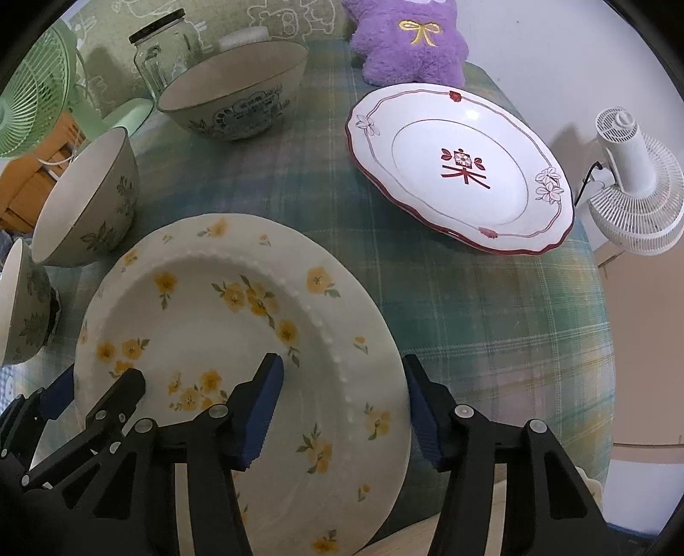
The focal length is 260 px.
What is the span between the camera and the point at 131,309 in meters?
0.120

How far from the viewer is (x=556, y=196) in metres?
0.135

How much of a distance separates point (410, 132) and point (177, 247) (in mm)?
185

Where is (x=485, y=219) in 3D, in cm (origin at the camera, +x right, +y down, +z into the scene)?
(9.8, -4.9, 15.3)

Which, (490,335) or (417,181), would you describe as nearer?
(490,335)

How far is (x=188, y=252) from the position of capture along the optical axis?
12.1 cm

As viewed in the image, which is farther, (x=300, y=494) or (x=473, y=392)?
(x=473, y=392)

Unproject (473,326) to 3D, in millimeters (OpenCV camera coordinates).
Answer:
(76, 19, 137)

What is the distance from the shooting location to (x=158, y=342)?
5.10 inches

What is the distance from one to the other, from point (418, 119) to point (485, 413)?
220 mm

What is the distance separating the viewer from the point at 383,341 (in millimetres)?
104

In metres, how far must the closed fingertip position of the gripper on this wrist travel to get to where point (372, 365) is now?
0.032

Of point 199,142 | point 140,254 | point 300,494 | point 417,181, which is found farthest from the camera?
point 199,142

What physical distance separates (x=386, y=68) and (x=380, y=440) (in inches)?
12.05

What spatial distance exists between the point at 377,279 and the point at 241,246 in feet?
0.248

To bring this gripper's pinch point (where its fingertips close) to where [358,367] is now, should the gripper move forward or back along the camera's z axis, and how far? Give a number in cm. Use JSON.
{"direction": "back", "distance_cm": 2.9}

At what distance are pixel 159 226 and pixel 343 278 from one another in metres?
0.161

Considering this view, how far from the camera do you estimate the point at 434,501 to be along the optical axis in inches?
4.14

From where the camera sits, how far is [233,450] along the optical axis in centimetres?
6.2

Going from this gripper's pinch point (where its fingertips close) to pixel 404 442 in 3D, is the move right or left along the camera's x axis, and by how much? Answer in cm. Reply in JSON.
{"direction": "right", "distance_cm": 2.4}

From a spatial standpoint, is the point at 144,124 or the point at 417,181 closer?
the point at 417,181

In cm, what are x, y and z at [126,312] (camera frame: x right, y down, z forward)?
(-12.8, 1.1, 11.9)

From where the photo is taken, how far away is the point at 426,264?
14.9 cm

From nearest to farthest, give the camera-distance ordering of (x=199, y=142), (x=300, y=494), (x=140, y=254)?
(x=300, y=494) → (x=140, y=254) → (x=199, y=142)

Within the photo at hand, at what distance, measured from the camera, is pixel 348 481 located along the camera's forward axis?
8.6 cm

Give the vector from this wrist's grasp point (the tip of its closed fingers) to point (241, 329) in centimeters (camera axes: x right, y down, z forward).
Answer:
(-5.3, -1.7, 0.2)

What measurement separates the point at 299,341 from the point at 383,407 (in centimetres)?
4.7
